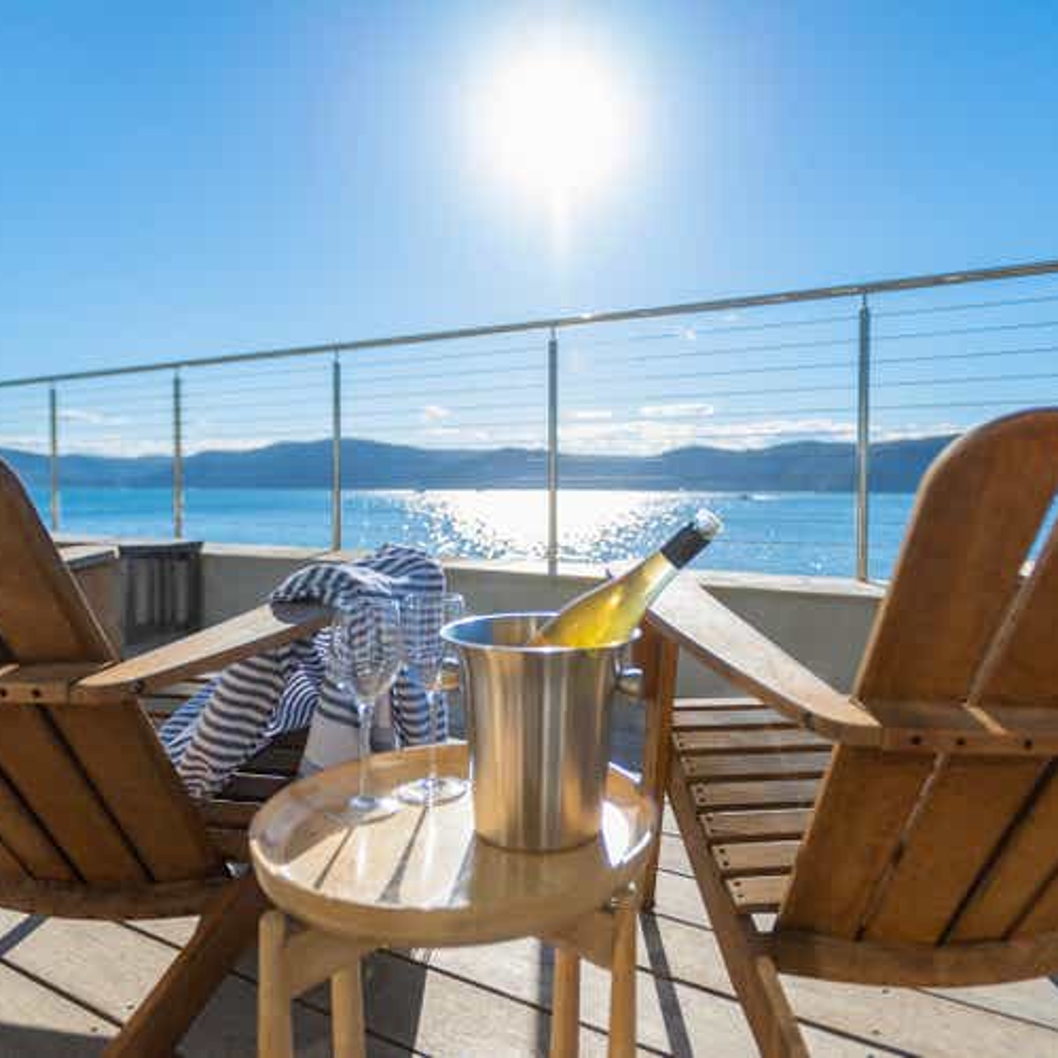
Question: Estimate, in the real 3D scene, the distance from the stainless steel ice bucket located at [536, 731] to the wine glass located at [367, 684]. No need to be exact. Write numbers in words.
Answer: two hundred fifty-five millimetres

Question: Along its longest axis, how long is the stainless steel ice bucket? No need to be exact. Write numbers in words.
Answer: one hundred ninety-three millimetres

Question: Which of the stainless steel ice bucket and the wine bottle is at the front, depth-wise?
Answer: the stainless steel ice bucket

Question: In the real world, how long is the wine glass located at [367, 684]? No need to be exact. Write numbers in words.
Answer: two hundred nineteen millimetres

Question: How far is the wine glass located at [367, 684] from me, looking through this camera? No need to be exact. Write numbers in words.
Answer: nine hundred five millimetres

